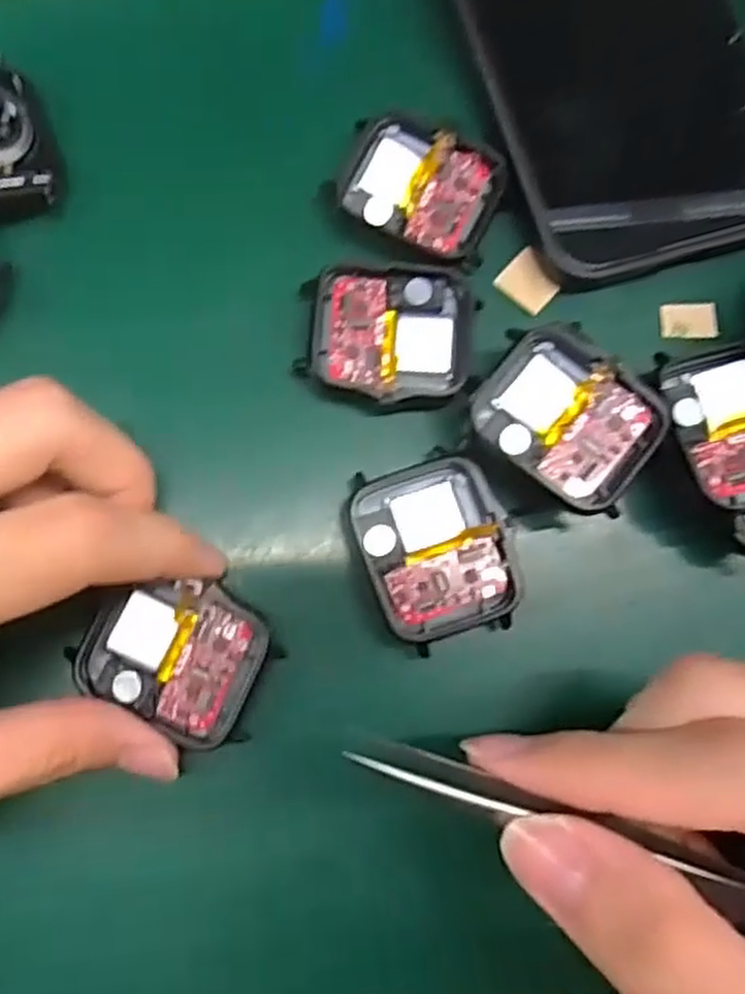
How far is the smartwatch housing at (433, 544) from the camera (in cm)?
20.0
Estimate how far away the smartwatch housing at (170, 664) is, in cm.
19.4
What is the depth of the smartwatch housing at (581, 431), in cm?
19.9
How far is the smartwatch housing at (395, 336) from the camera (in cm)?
21.0
